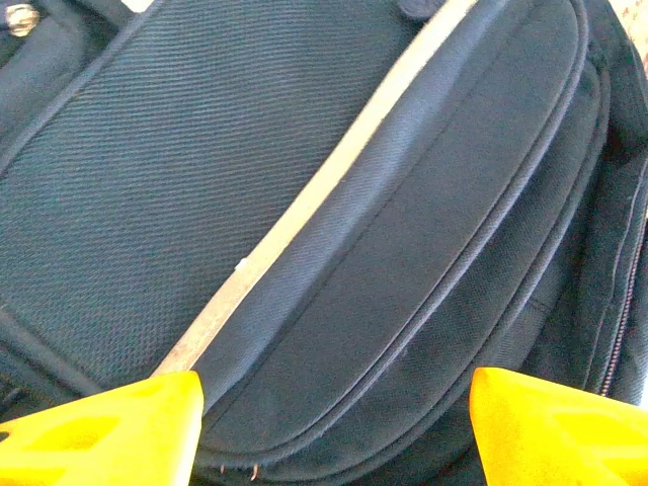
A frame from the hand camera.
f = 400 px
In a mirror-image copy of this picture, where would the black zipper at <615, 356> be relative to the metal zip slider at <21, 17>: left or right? left
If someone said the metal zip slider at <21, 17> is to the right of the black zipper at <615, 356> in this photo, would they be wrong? yes
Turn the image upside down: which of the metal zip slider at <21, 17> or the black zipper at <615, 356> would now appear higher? the black zipper
